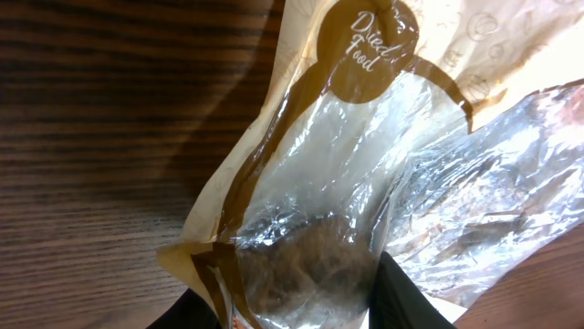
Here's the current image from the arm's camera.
Prompt: What translation, sideways and vertical only, points the jaws at the packet, in meters?
Response: Correction is 0.017 m to the right and 0.032 m up.

